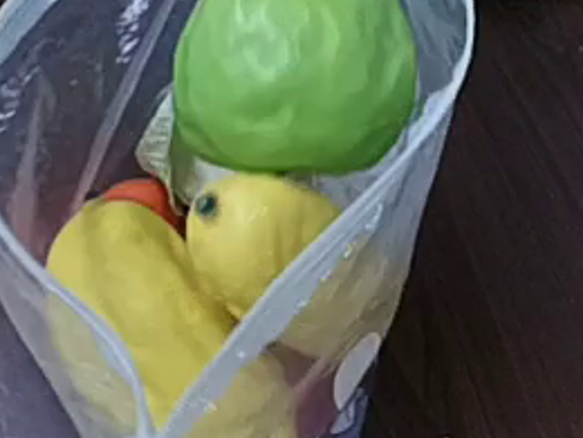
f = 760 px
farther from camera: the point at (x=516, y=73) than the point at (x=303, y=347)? Yes.
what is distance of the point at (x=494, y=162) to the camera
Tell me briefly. 477 mm, roughly.
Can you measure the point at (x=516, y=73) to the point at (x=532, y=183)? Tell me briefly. Best guess: 99 mm.
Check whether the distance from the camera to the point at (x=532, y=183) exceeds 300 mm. Yes.
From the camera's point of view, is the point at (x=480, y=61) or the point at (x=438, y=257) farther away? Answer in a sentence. The point at (x=480, y=61) is more distant.
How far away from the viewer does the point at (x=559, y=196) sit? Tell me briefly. Maybe 463 mm.
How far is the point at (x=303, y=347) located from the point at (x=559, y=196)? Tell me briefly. About 302 mm.
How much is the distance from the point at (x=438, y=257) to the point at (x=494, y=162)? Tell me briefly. roughly 84 mm
